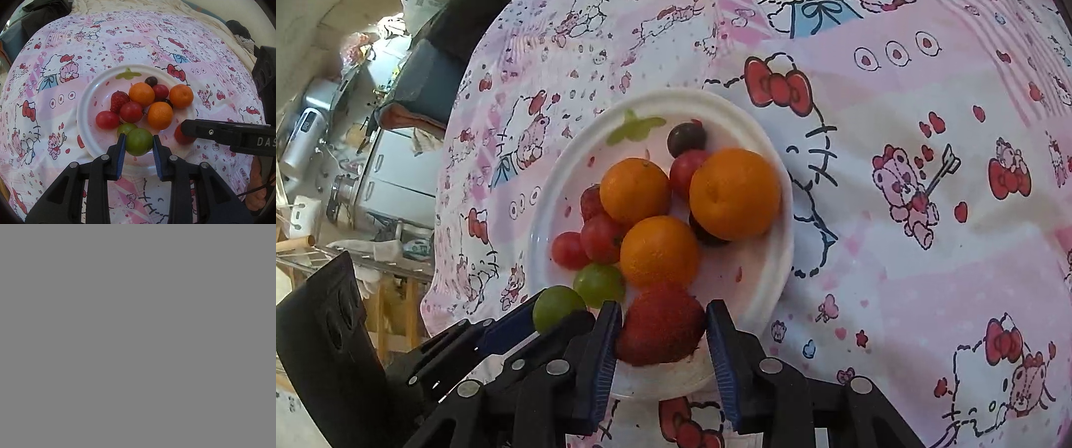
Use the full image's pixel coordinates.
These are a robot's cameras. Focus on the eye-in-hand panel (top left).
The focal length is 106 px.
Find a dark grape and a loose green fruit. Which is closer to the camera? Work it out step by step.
Dark grape: pixel (151, 81), depth ≈ 19.6 cm
Loose green fruit: pixel (127, 128), depth ≈ 14.3 cm
Comparison: 14.3 < 19.6
Closer to the camera: loose green fruit
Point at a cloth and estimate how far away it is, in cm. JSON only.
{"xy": [52, 86], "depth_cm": 15.0}
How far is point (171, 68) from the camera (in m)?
0.217
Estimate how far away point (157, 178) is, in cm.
13.6
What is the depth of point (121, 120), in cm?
16.4
